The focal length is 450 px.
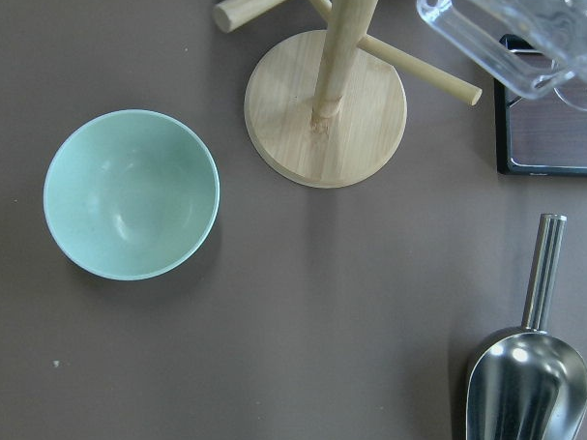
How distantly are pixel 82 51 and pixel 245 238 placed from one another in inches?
9.20

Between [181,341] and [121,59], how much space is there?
10.47 inches

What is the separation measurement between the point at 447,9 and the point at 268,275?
0.26m

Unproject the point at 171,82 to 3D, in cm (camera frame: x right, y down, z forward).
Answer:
(-11.4, -12.8, 41.6)

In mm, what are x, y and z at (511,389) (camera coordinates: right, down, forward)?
(180, 140, 370)

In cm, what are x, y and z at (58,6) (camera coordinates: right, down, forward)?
(-22.4, -20.4, 42.2)

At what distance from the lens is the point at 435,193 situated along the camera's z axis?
413 mm

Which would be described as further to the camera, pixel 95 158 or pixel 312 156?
pixel 312 156

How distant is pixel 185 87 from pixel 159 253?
16.0 cm

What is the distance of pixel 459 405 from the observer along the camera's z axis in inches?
15.31

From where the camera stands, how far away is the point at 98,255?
1.157 ft

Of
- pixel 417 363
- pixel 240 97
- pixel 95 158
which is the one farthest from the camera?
pixel 240 97

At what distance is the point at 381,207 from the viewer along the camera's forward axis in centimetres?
40.9

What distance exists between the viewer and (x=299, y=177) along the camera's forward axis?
401 millimetres

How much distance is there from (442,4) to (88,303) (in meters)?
0.35

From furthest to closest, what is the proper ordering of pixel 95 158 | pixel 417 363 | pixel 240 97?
pixel 240 97
pixel 417 363
pixel 95 158

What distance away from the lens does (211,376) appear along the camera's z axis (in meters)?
0.38

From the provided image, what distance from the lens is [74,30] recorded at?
0.42 m

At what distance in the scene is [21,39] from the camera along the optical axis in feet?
1.36

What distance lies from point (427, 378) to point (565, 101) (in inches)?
11.41

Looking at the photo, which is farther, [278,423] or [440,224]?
[440,224]

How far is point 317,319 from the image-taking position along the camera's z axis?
0.39 metres
